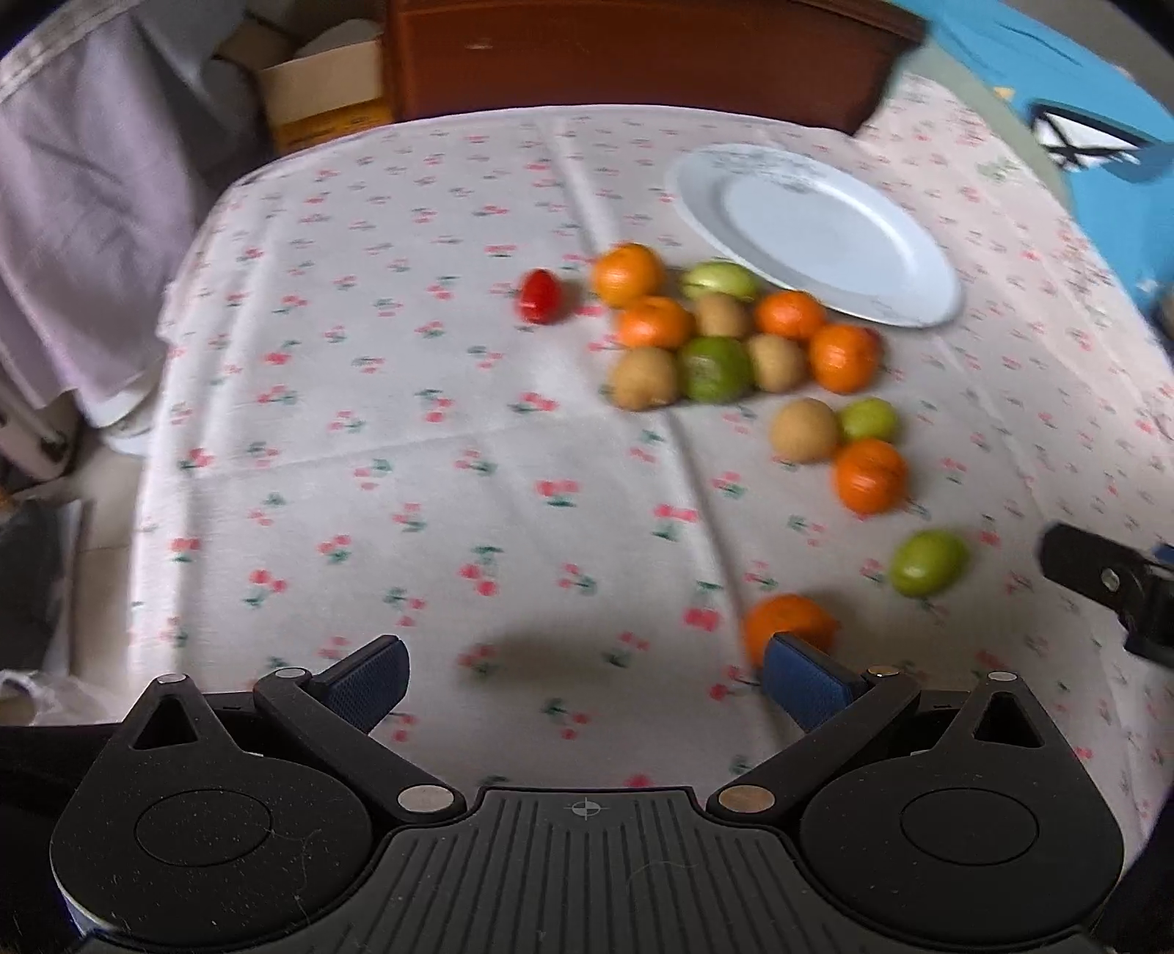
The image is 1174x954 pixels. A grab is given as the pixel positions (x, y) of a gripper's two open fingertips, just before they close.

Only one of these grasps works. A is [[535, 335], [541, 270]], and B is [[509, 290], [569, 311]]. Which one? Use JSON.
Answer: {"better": "B", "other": "slips"}

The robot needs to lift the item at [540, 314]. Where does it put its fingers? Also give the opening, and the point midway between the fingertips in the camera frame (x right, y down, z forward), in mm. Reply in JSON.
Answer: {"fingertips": [[501, 289], [576, 314]], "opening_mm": 41, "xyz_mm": [-24, -98, 247]}

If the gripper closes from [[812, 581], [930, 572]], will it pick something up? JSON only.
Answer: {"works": false, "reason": "finger_hits_object"}

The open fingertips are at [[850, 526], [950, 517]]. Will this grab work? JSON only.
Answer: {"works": false, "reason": "slips"}

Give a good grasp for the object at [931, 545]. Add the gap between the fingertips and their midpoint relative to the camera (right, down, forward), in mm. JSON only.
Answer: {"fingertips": [[908, 522], [930, 623]], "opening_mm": 44, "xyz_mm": [134, 26, 192]}

